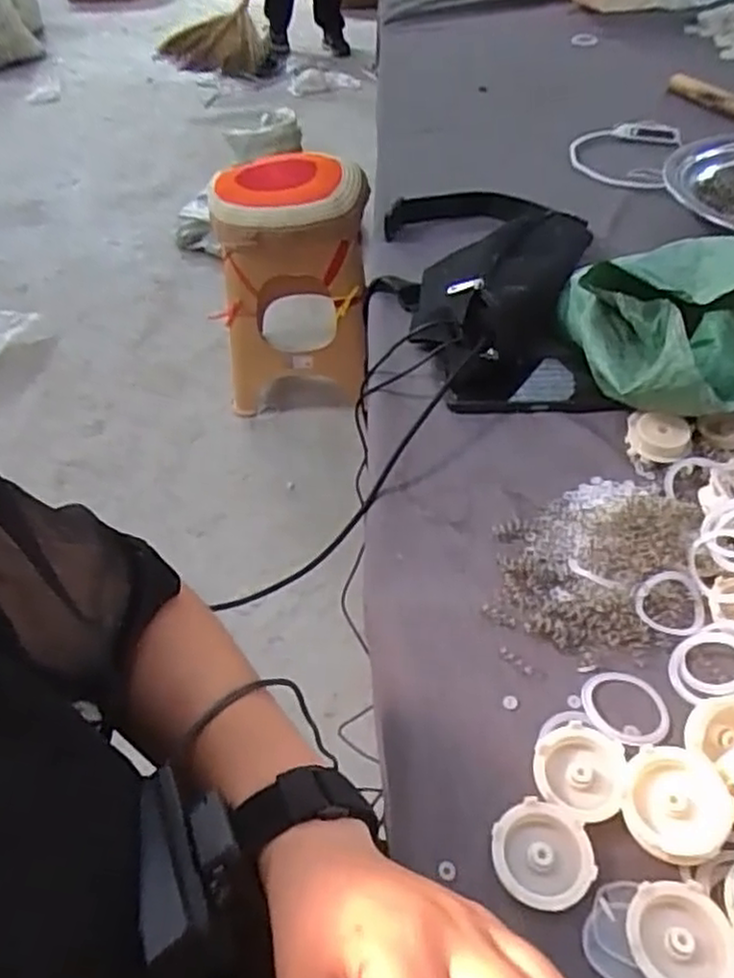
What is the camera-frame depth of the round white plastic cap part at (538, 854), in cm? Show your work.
Opposite edges: (538, 799), (539, 911)
Physical size parallel to the image plane ≈ 6.3 cm
Size in pixels = √((539 − 538)² + (911 − 799)²) = 112 px
Focal length ≈ 720 px
Distance from the camera = focal length × physical size ÷ size in pixels = 720 × 6.3 ÷ 112 = 40.5 cm
